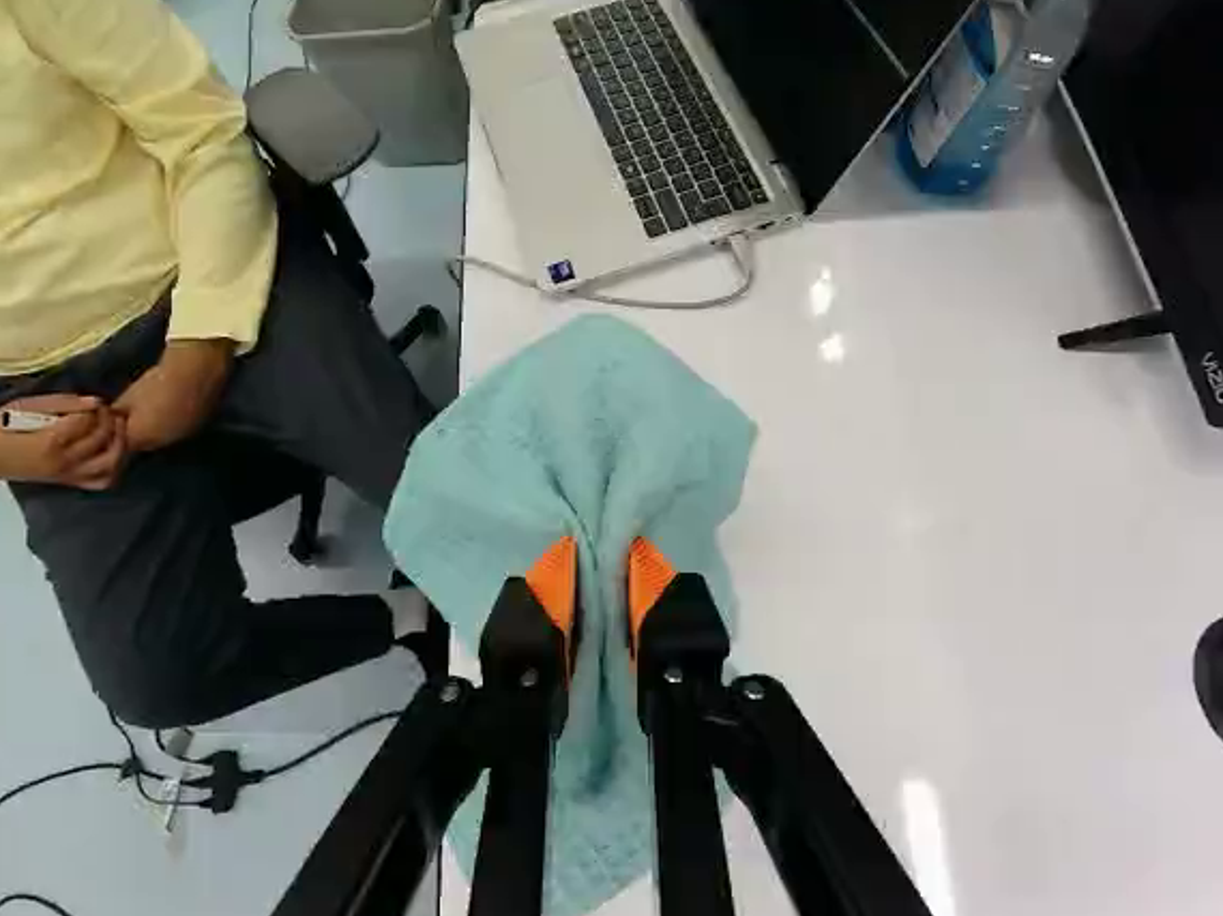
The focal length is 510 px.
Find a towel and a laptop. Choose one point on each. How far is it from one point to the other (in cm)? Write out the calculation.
Towel: pixel (593, 440), depth ≈ 18.4 cm
Laptop: pixel (670, 116), depth ≈ 43.8 cm
Offset in the image plane ≈ 30.3 cm
Depth offset = 43.8 - 18.4 = 25.4 cm
Straight-line distance = √(offset in the image plane² + depth offset²) = √(30.3² + 25.4²) = 39.5 cm
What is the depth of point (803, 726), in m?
0.113
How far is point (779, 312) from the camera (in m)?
0.391
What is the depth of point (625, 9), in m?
0.483
